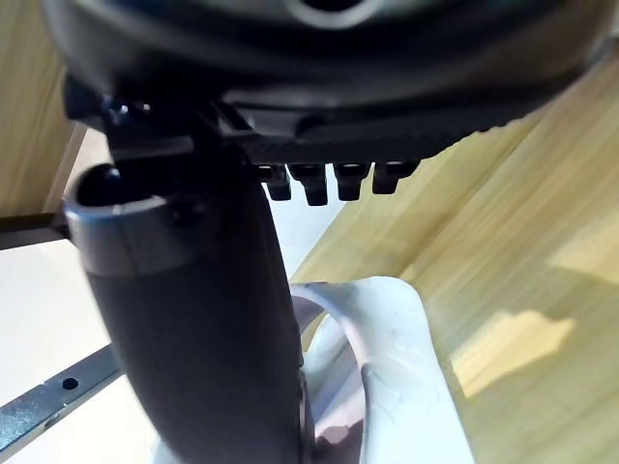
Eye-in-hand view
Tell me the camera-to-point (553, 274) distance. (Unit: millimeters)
74 mm
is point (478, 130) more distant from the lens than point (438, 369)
no
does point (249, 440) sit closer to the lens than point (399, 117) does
no
